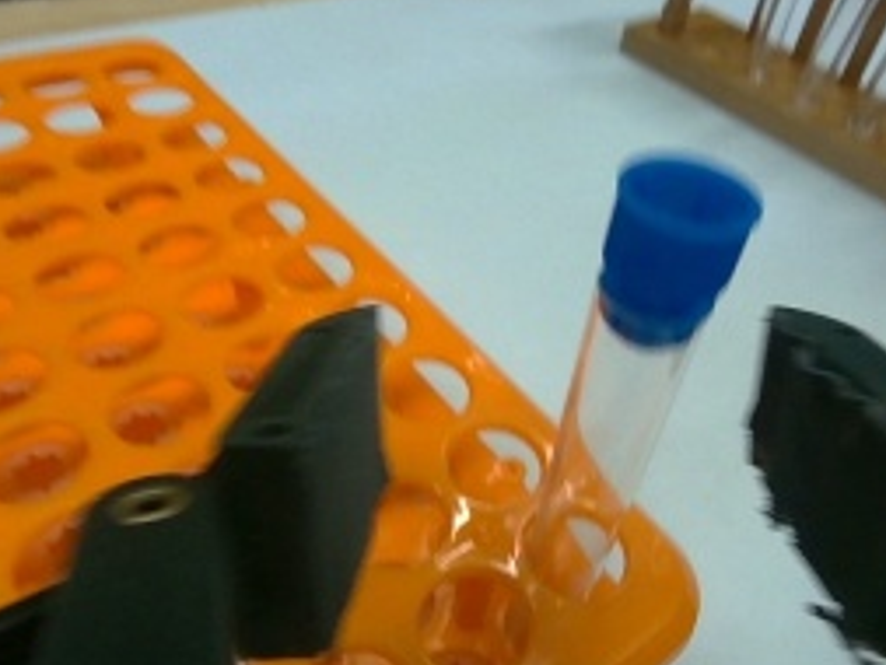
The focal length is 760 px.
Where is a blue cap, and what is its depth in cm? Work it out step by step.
Location: (688, 211)
Edges: (620, 335), (704, 166)
Span in pixels = sqrt((704 - 620)^2 + (335 - 166)^2) = 189 px
Physical span ≈ 2.2 cm
Distance from the camera = focal length * physical span / span in pixels = 760 * 2.2 / 189 = 8.8 cm
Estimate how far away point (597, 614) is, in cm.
12.5
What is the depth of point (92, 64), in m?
0.233
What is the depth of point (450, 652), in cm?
12.1
